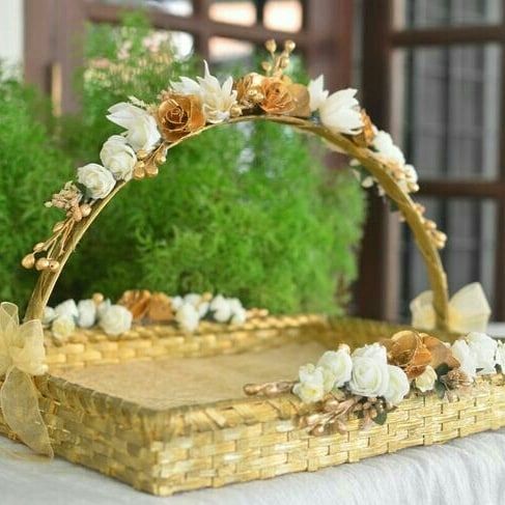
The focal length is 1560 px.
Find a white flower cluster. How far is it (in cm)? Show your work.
Location: (353, 375)
Endpoints: (299, 376), (405, 374)
Size in pixels = sqrt((405 - 299)^2 + (376 - 374)^2) = 106 px
Actual size ≈ 7.9 cm
Distance = focal length * actual size / size in pixels = 1560 * 7.9 / 106 = 116.3 cm
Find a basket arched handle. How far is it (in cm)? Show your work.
Location: (328, 137)
Endpoints: (63, 230), (415, 205)
Size in pixels = sqrt((415 - 63)^2 + (230 - 205)^2) = 353 px
Actual size ≈ 31.8 cm
Distance = focal length * actual size / size in pixels = 1560 * 31.8 / 353 = 140.5 cm
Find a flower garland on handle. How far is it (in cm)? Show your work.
Location: (230, 109)
Endpoints: (53, 196), (389, 140)
Size in pixels = sqrt((389 - 53)^2 + (196 - 140)^2) = 341 px
Actual size ≈ 26.8 cm
Distance = focal length * actual size / size in pixels = 1560 * 26.8 / 341 = 122.6 cm
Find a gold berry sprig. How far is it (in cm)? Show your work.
Location: (59, 229)
Endpoints: (37, 270), (79, 189)
Size in pixels = sqrt((79 - 37)^2 + (270 - 189)^2) = 91 px
Actual size ≈ 6.9 cm
Distance = focal length * actual size / size in pixels = 1560 * 6.9 / 91 = 118.3 cm
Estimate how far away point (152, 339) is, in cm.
146.3
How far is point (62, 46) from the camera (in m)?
1.786
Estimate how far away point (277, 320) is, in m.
1.559
